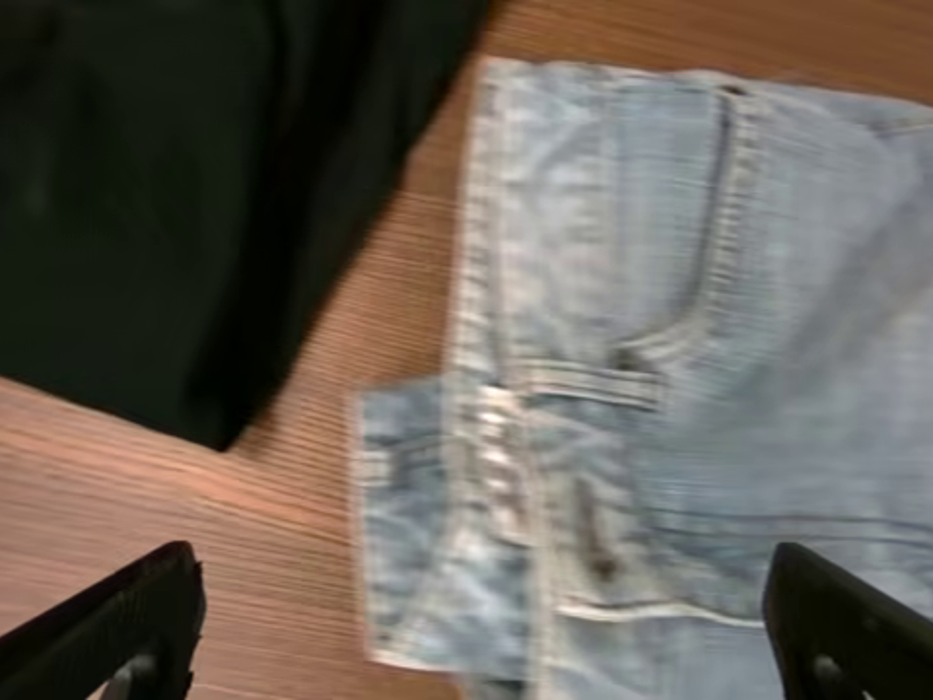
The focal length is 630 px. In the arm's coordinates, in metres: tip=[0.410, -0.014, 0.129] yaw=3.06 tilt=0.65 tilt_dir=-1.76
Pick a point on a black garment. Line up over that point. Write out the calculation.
Black garment: pixel (135, 152)
Where the gripper would land: (456, 517)
Gap right in the image ~ -0.108 m
Gap up in the image ~ 0.117 m
Image right, in the arm's axes = (cos(yaw), sin(yaw)) = (cos(3.06), sin(3.06)) = (-0.997, 0.082)
Image up, in the arm's axes = (-sin(yaw), cos(yaw)) = (-0.082, -0.997)
Move = gap right * image right + gap up * image up = -0.108 * (-0.997, 0.082) + 0.117 * (-0.082, -0.997) = (0.098, -0.126) m
New position = tip + move = (0.410, -0.014) + (0.098, -0.126) = (0.508, -0.140) m
Distance to move = sqrt(0.098**2 + (-0.126)**2) = 0.160 m
Lined up already (within 0.02 m)? 0.160 >= 0.02, so no
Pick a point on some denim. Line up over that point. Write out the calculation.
Denim: pixel (780, 356)
Where the gripper would land: (456, 517)
Gap right in the image ~ 0.119 m
Gap up in the image ~ 0.059 m
Image right, in the arm's axes = (cos(yaw), sin(yaw)) = (cos(3.06), sin(3.06)) = (-0.997, 0.082)
Image up, in the arm's axes = (-sin(yaw), cos(yaw)) = (-0.082, -0.997)
Move = gap right * image right + gap up * image up = 0.119 * (-0.997, 0.082) + 0.059 * (-0.082, -0.997) = (-0.123, -0.049) m
New position = tip + move = (0.410, -0.014) + (-0.123, -0.049) = (0.287, -0.063) m
Distance to move = sqrt((-0.123)**2 + (-0.049)**2) = 0.132 m
Lined up already (within 0.02 m)? 0.132 >= 0.02, so no
